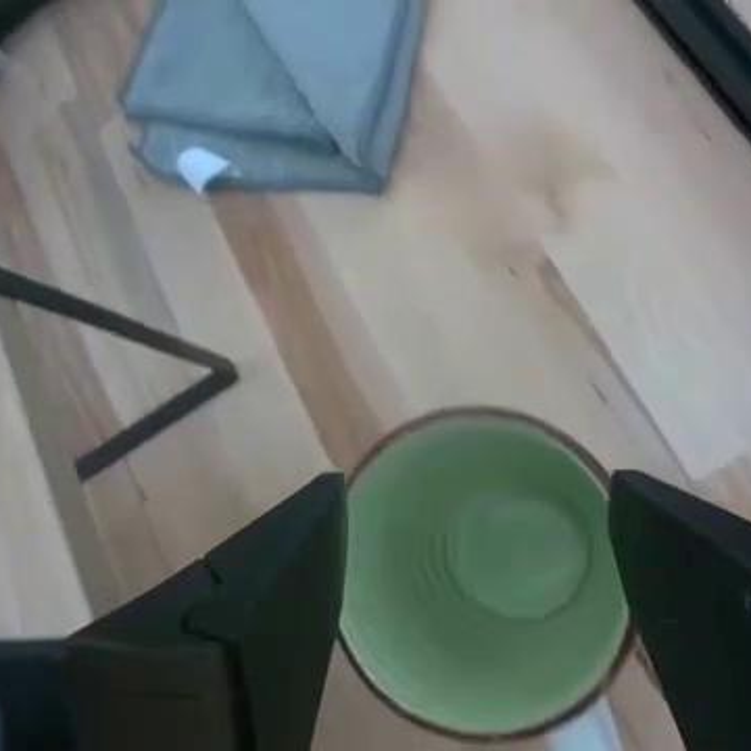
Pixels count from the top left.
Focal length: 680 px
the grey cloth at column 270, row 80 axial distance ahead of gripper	28cm
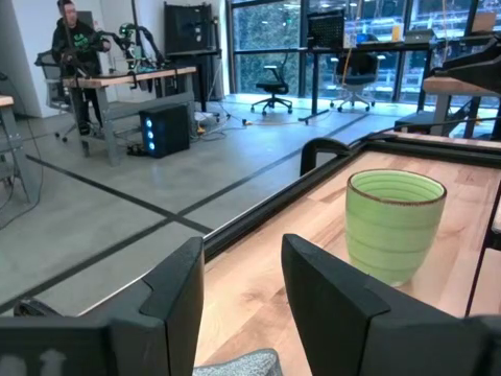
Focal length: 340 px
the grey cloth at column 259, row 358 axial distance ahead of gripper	10cm
